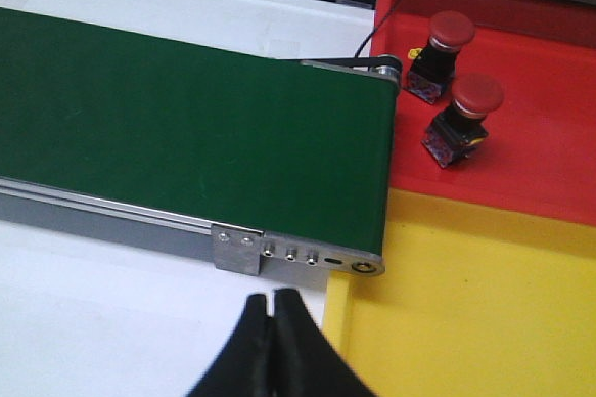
Left/right direction to push the red button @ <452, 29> to the metal bracket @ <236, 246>: left.
If the robot picked up the yellow tray @ <474, 334>, it would carry it to the metal bracket by moving it to the left in the frame.
For horizontal centring in the image, the red tray @ <536, 165> has to move to the left.
Looking at the image, the metal bracket is positioned relative to the red tray @ <536, 165> in this vertical direction: down.
The red button is the target; the vertical direction the red tray @ <536, 165> needs to travel in the image is up.
In image terms, the vertical direction the metal bracket must move to reach the yellow tray @ <474, 334> is down.
